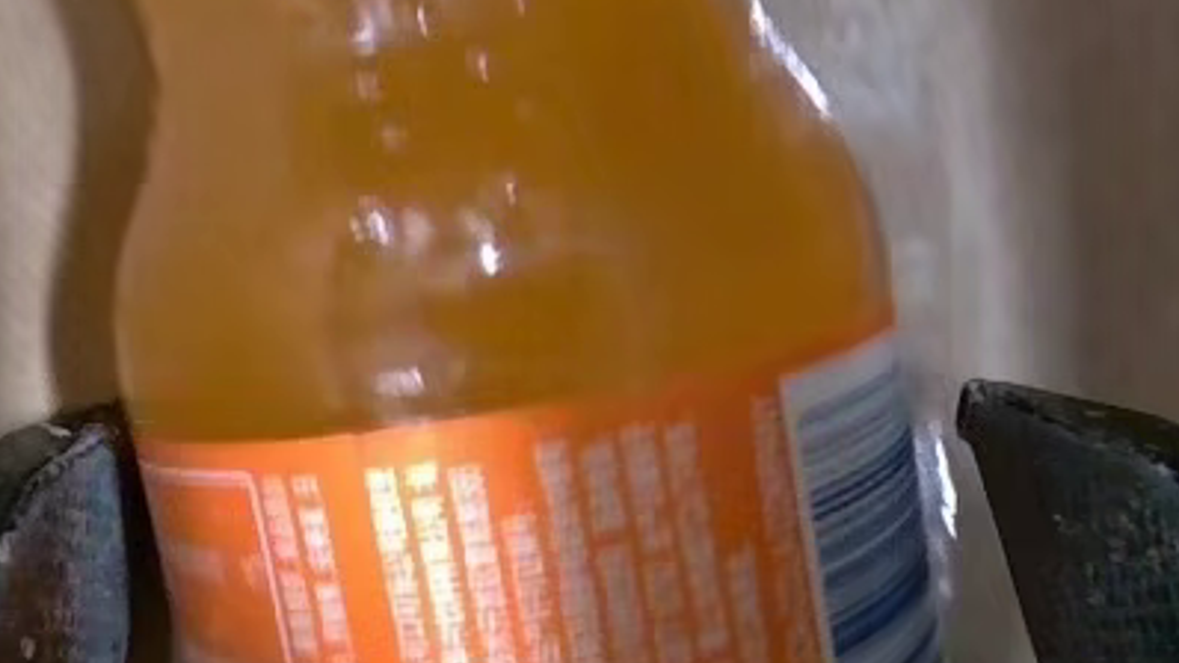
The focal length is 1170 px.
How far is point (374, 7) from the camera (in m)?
0.075
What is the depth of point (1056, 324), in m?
0.112
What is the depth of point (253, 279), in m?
0.076
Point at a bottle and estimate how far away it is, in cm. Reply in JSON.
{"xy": [513, 392], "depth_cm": 6.9}
